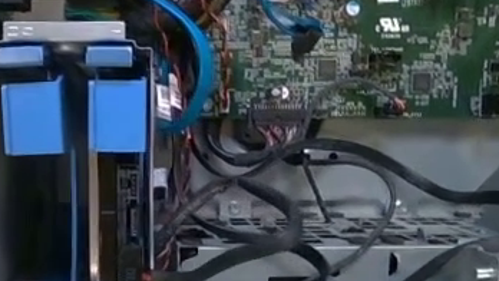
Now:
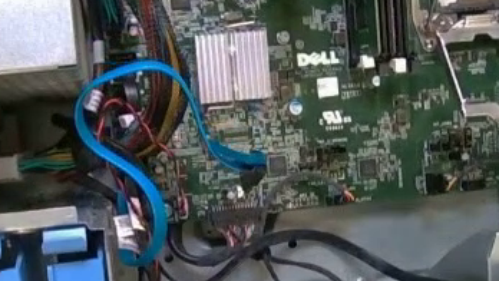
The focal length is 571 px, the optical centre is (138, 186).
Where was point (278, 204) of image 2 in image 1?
[324, 110]
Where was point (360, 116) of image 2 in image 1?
[419, 27]
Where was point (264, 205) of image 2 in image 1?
[308, 109]
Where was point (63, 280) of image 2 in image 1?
[104, 97]
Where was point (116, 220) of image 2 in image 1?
[158, 86]
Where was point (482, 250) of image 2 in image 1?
out of view
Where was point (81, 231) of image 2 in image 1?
[127, 48]
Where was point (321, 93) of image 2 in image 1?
out of view
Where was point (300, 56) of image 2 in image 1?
out of view
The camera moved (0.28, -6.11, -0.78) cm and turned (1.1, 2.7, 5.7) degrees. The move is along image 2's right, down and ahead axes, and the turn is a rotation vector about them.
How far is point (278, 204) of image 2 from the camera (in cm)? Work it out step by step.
Same point in image 1: (324, 110)
Lens distortion: small
Corrected for the turn = (324, 110) rotated by (-1.1, -2.7, -5.7) degrees = (287, 106)
Parallax in y = 106 − 204 = -98 px
Pixels from centre = 106 − 186 = -80 px
Depth = (focal length × move down − pixels from centre × move ahead) ÷ parallax = (571 × (-6.11) − (-80) × (-0.78)) ÷ (-98) = (-3488.81 − 62.4) ÷ (-98) = -3551.21 ÷ (-98) = 36.2 cm
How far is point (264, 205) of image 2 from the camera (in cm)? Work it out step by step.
Same point in image 1: (308, 109)
Lens distortion: small
Corrected for the turn = (308, 109) rotated by (-1.1, -2.7, -5.7) degrees = (271, 106)
Parallax in y = 106 − 205 = -99 px
Pixels from centre = 106 − 186 = -80 px
Depth = (focal length × move down − pixels from centre × move ahead) ÷ parallax = (571 × (-6.11) − (-80) × (-0.78)) ÷ (-99) = (-3488.81 − 62.4) ÷ (-99) = -3551.21 ÷ (-99) = 35.9 cm
